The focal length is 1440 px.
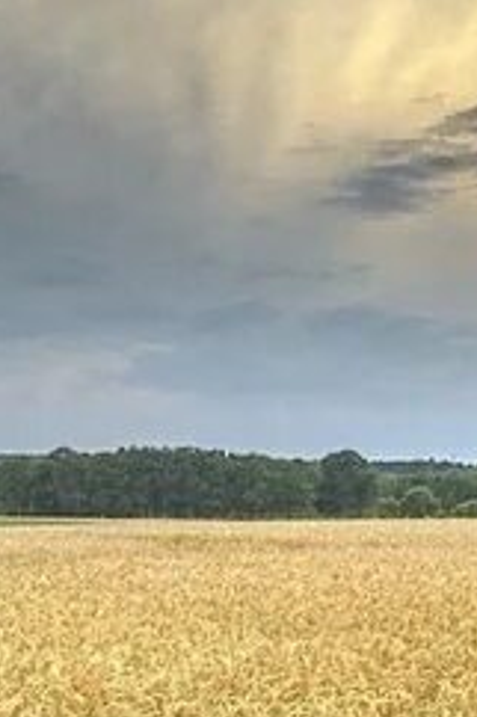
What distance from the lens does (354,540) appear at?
4415 cm

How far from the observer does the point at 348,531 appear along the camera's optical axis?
51618 millimetres

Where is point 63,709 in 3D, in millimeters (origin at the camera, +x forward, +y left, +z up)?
(8283, 1011, -2034)

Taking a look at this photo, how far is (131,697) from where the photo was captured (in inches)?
340

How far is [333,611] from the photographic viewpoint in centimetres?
1535

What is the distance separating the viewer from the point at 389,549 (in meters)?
35.8

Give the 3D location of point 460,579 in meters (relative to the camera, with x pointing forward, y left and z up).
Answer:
(21.59, -3.39, -3.37)

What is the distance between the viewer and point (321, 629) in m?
13.5

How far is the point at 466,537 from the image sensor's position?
4493 cm

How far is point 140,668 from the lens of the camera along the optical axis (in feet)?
33.1

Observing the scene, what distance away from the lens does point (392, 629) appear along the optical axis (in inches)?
509
